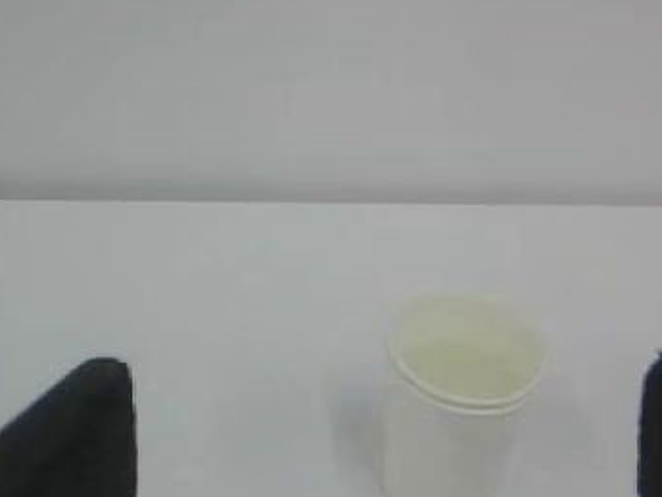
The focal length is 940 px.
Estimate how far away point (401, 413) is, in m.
0.40
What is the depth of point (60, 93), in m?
0.59
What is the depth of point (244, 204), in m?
0.63
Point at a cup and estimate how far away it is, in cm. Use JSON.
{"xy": [469, 357], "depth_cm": 43.2}
